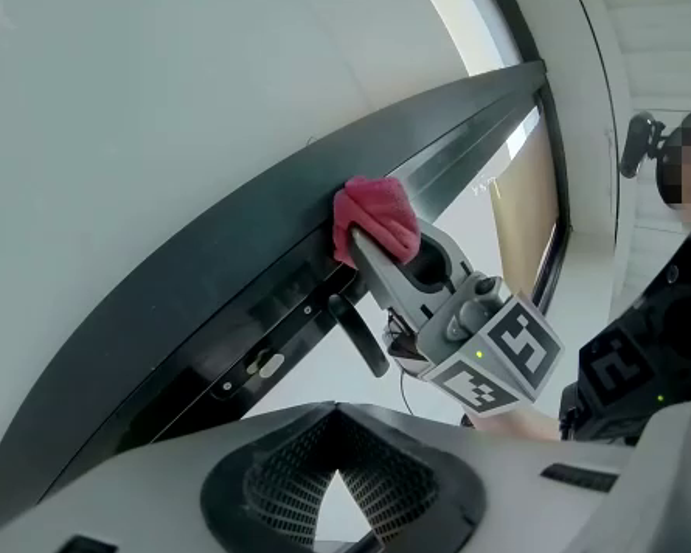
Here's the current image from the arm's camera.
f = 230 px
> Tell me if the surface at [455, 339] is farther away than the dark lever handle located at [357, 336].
No
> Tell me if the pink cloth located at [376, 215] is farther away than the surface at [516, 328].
Yes
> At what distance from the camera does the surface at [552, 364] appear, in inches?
Approx. 5.1 in
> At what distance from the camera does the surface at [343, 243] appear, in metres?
Approx. 0.204 m
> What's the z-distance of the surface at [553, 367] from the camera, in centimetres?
Approx. 12.8 cm
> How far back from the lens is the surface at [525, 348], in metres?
Approx. 0.137 m
